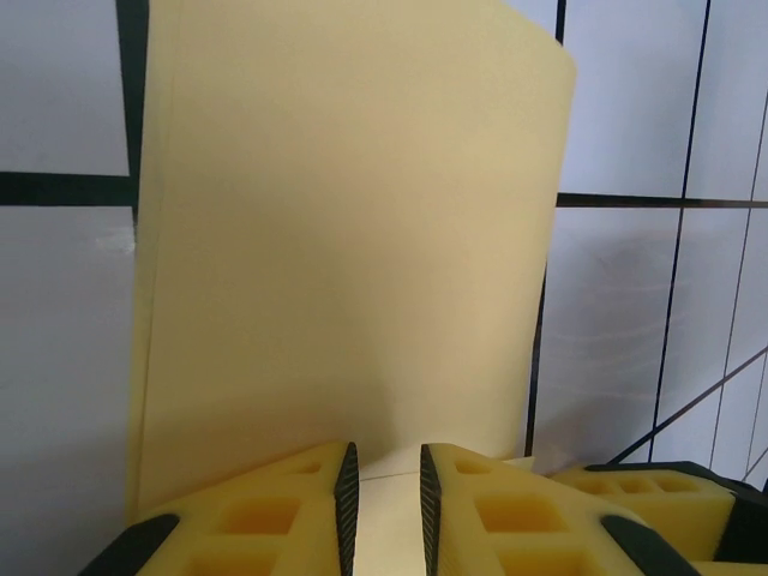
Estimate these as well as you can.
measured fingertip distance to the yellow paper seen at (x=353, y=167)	5.7 centimetres
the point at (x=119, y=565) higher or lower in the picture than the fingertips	lower
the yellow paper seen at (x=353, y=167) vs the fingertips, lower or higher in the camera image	higher
